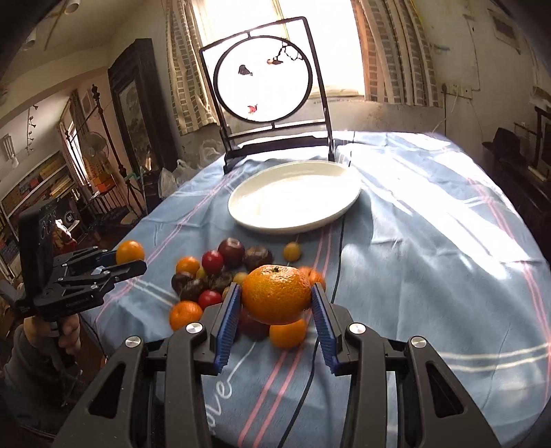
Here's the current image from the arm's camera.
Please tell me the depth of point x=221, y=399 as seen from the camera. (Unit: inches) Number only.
5.8
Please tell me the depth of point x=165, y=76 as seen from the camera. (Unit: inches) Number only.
46.8
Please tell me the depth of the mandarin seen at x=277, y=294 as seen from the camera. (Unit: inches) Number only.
4.3
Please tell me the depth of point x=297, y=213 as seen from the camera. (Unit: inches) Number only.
14.6
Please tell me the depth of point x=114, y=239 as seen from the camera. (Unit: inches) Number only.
85.5
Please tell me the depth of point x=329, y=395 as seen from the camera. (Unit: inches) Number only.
5.3
